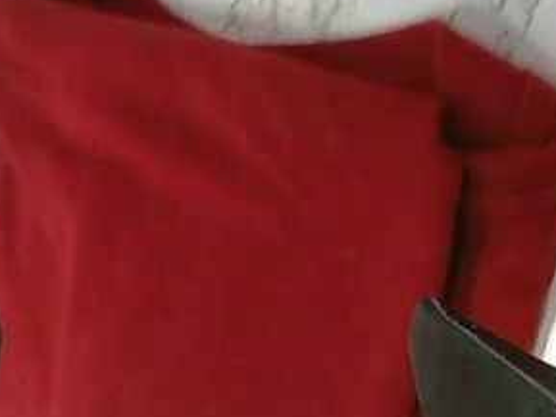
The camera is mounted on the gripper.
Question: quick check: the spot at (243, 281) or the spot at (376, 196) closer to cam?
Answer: The spot at (376, 196).

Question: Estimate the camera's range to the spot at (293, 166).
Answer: Roughly 200 mm.

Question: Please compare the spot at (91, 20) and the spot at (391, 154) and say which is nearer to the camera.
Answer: The spot at (391, 154).

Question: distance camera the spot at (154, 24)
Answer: Roughly 233 mm.

